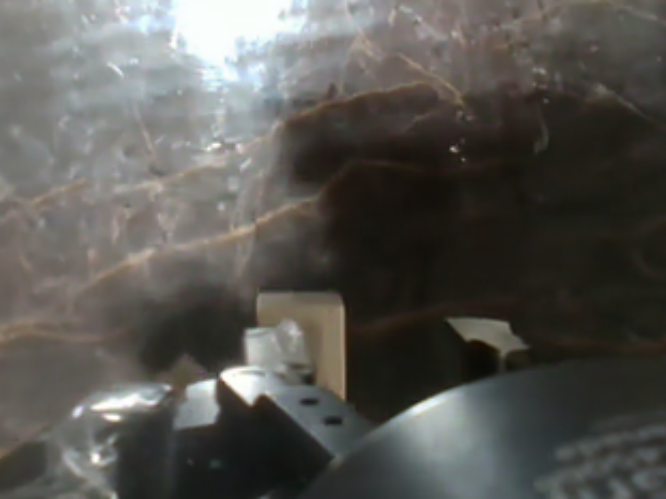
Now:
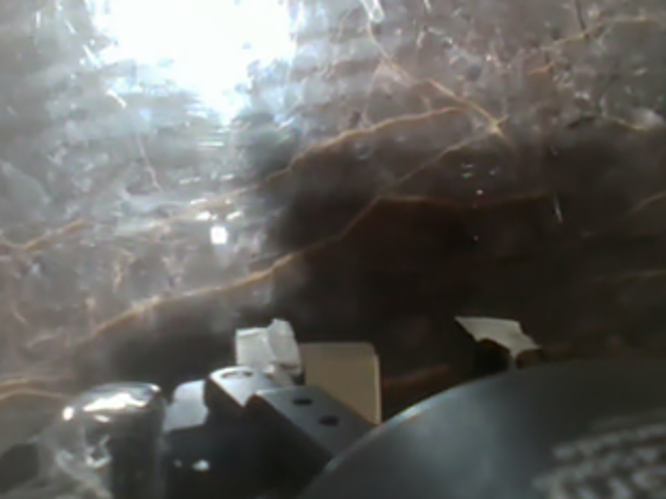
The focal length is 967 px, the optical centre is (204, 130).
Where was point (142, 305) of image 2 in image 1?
[137, 256]
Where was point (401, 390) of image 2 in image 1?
[366, 339]
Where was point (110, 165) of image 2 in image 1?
[108, 130]
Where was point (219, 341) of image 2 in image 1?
[208, 291]
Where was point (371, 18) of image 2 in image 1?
out of view
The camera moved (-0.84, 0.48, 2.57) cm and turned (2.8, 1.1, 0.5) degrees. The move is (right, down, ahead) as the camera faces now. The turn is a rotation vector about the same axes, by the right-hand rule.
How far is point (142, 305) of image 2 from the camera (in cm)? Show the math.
Same point in image 1: (137, 256)
Lens distortion: small
Without the rotation = (137, 256) rotated by (-2.8, -1.1, -0.5) degrees = (119, 305)
Disparity in x = 119 - 142 = -23 px
Pixels from centre = 119 - 204 = -85 px
Depth = (focal length × move right - pixels from centre × move ahead) / disparity = (967 × (-0.84) - (-85) × 2.57) / (-23) = (-812.28 - (-218.45)) / (-23) = -593.83 / (-23) = 25.8 cm
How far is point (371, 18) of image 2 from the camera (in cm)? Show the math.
Same point in image 1: out of view, so can't triangulate
Depth by eye ≈ 25.6 cm
